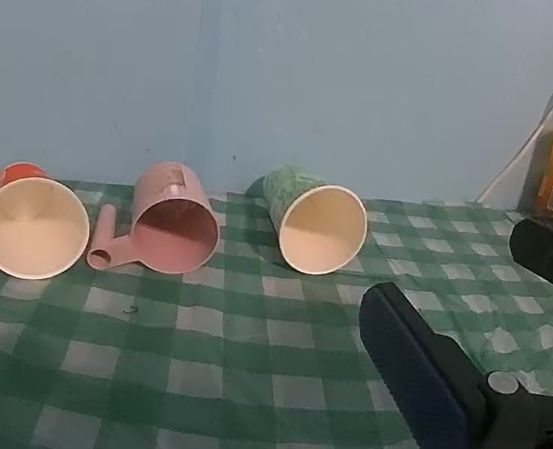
Operator: Quick sanity check: pixel [325, 291] more than 26 cm out from the camera?
A: Yes B: No
Robot: A
Operator: I'd like the distance from the camera to pixel [149, 232].
A: 18.8 cm B: 83.8 cm C: 39.7 cm
Robot: C
Operator: What's the as-the-crow-flies distance from pixel [200, 446] to pixel [430, 321]?
A: 13.0 cm B: 24.0 cm
Robot: B
